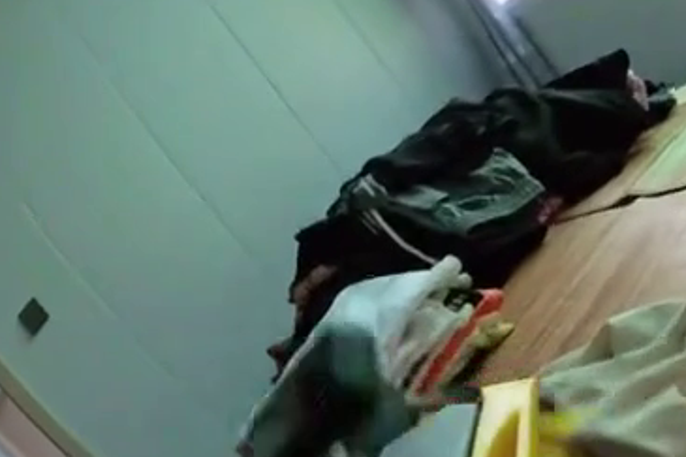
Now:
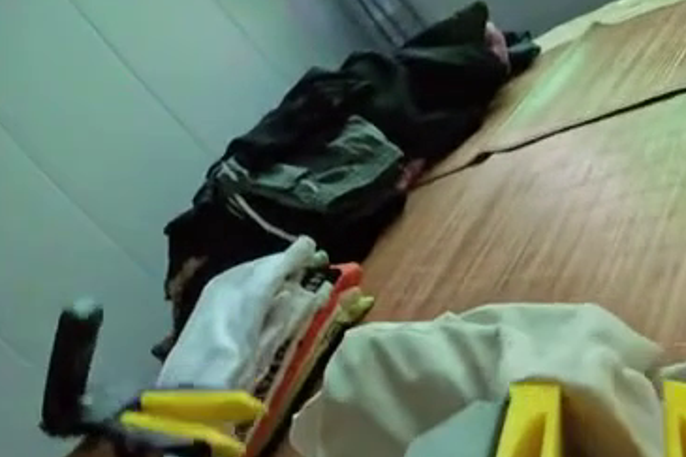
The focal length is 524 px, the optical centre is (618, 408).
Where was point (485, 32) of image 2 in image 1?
[626, 79]
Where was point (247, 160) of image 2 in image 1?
[385, 179]
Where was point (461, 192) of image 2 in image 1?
[606, 232]
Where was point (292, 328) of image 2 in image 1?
[430, 345]
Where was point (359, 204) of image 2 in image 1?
[500, 232]
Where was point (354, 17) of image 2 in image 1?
[488, 58]
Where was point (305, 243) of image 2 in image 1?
[451, 264]
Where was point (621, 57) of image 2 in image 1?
out of view
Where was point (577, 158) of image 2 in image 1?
out of view
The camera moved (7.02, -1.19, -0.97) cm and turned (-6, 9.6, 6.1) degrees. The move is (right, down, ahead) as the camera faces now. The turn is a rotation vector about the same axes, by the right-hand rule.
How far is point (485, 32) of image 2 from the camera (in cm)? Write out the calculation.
Same point in image 1: (626, 79)
Lens distortion: too large to triangulate
Depth by eye ≈ 111.7 cm
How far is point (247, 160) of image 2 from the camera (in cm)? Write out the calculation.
Same point in image 1: (385, 179)
Lens distortion: too large to triangulate
Depth by eye ≈ 95.8 cm
